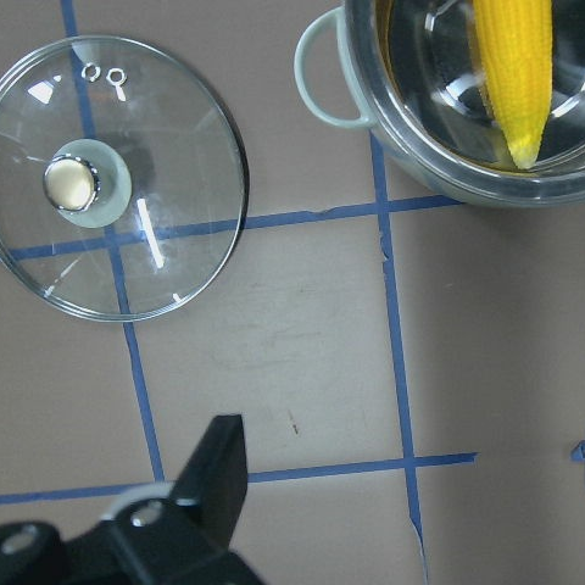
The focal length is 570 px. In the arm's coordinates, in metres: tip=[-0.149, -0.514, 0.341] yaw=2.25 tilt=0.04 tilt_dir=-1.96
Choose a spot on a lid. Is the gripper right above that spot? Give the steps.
Lid: at (159, 244)
Spot straight below the gripper: (404, 269)
Error right in the image ≈ -0.211 m
Error up in the image ≈ 0.024 m
Image right, in the arm's axes = (cos(yaw), sin(yaw)) = (cos(2.25), sin(2.25)) = (-0.628, 0.778)
Image up, in the arm's axes = (-sin(yaw), cos(yaw)) = (-0.778, -0.628)
Move = error right * image right + error up * image up = -0.211 * (-0.628, 0.778) + 0.024 * (-0.778, -0.628) = (0.114, -0.179) m
New position = tip + move = (-0.149, -0.514) + (0.114, -0.179) = (-0.035, -0.693) m
Length of the move = sqrt(0.114^2 + (-0.179)^2) = 0.212 m
Lined up (within 0.02 m)? 0.212 >= 0.02, so no
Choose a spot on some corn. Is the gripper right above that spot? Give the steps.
Corn: at (516, 72)
Spot straight below the gripper: (404, 269)
Error right in the image ≈ 0.073 m
Error up in the image ≈ 0.141 m
Image right, in the arm's axes = (cos(yaw), sin(yaw)) = (cos(2.25), sin(2.25)) = (-0.628, 0.778)
Image up, in the arm's axes = (-sin(yaw), cos(yaw)) = (-0.778, -0.628)
Move = error right * image right + error up * image up = 0.073 * (-0.628, 0.778) + 0.141 * (-0.778, -0.628) = (-0.156, -0.032) m
New position = tip + move = (-0.149, -0.514) + (-0.156, -0.032) = (-0.305, -0.546) m
Length of the move = sqrt((-0.156)^2 + (-0.032)^2) = 0.159 m
Lined up (within 0.02 m)? 0.159 >= 0.02, so no
